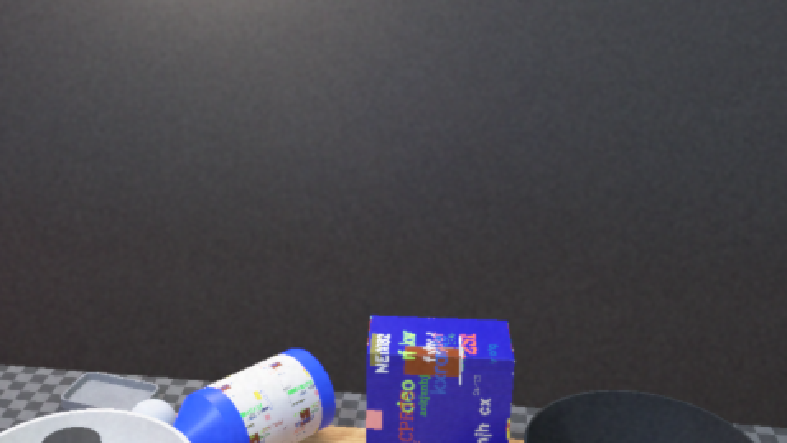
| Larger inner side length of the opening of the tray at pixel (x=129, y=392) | 0.073 metres |
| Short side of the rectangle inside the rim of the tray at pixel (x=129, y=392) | 0.046 metres |
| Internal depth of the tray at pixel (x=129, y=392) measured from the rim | 0.008 metres |
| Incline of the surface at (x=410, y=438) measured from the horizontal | 90 degrees |
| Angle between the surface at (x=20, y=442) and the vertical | 6 degrees |
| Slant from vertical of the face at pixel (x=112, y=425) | 5 degrees |
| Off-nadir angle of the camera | 68 degrees |
